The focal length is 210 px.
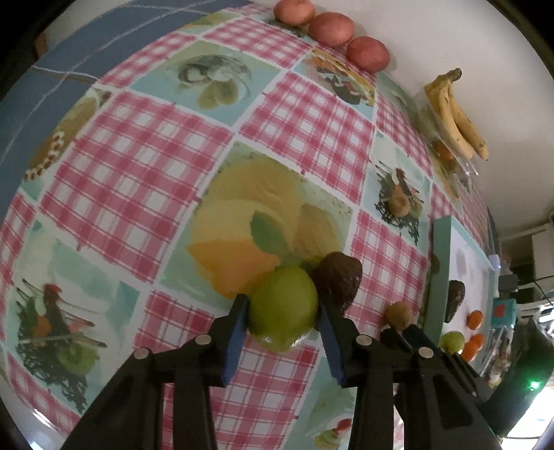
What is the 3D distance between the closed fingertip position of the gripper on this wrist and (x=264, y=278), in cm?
1.8

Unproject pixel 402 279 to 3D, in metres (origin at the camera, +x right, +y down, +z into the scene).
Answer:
(0.127, 0.037, 0.193)

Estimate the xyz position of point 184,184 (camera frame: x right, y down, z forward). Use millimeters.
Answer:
(-64, -39, 128)

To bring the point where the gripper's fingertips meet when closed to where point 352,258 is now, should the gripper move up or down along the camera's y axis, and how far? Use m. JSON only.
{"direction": "up", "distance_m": 0.025}

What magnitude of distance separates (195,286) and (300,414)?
12.7cm

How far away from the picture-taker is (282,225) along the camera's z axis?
15.0 cm

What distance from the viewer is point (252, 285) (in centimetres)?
13.5

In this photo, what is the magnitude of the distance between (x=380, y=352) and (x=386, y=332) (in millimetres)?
117

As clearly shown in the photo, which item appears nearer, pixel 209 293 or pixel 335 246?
pixel 209 293

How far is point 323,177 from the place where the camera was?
0.172m

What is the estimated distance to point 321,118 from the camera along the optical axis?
18.6cm

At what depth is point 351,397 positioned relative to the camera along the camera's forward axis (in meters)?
0.147

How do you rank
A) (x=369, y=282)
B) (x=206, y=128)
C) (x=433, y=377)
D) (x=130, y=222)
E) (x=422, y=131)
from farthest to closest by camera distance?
(x=422, y=131)
(x=369, y=282)
(x=206, y=128)
(x=130, y=222)
(x=433, y=377)

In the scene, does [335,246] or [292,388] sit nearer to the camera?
[292,388]

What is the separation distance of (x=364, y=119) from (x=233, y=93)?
0.514 feet

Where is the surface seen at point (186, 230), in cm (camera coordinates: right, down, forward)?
(-5.9, -0.8, 12.4)

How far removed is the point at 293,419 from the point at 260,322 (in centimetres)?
9.9

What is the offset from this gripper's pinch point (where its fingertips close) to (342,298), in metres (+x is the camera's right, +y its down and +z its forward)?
(0.040, 0.000, -0.001)

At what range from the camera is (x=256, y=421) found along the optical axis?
0.113 meters

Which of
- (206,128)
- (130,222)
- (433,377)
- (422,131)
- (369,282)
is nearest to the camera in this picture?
(433,377)

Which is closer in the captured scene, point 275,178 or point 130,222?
point 130,222

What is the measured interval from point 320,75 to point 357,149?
0.376 feet

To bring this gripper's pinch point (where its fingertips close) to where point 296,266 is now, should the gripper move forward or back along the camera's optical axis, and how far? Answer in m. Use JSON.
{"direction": "forward", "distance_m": 0.019}

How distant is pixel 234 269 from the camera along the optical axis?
132mm

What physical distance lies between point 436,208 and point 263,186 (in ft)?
0.834

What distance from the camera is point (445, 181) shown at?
0.897 ft

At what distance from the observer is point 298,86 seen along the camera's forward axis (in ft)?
0.602
